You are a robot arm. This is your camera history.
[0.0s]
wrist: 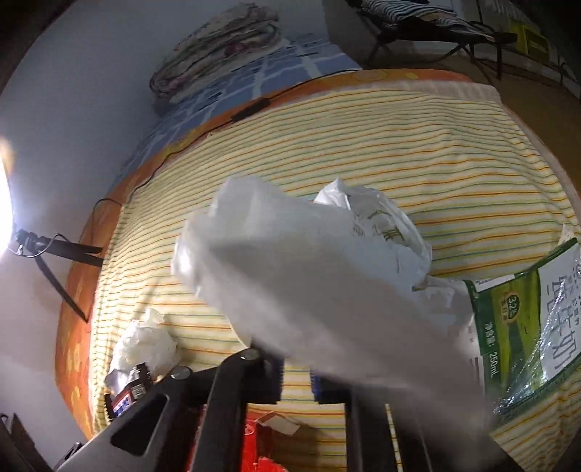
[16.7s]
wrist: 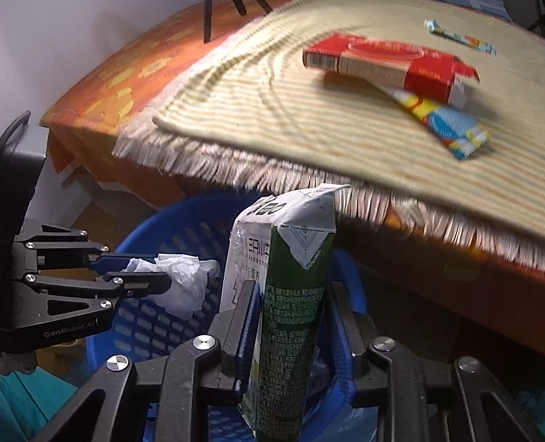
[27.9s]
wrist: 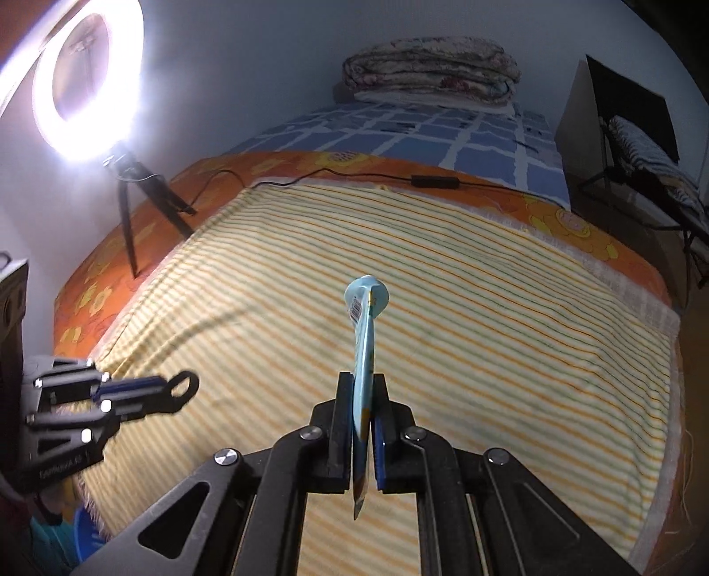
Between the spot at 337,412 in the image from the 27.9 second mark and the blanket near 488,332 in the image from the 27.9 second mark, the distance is 14.9 centimetres.
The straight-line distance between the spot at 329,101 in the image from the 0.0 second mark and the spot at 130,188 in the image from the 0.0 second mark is 46.9 centimetres.
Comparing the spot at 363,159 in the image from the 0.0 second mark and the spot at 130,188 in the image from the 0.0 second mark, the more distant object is the spot at 130,188 in the image from the 0.0 second mark.
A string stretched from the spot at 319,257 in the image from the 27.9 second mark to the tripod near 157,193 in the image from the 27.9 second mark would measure 26.0 centimetres.
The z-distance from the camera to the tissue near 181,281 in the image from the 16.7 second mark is 21.7 centimetres.
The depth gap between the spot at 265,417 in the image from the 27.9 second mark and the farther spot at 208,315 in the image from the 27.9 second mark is 5.8 centimetres.
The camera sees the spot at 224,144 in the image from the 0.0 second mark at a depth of 24.7 centimetres.
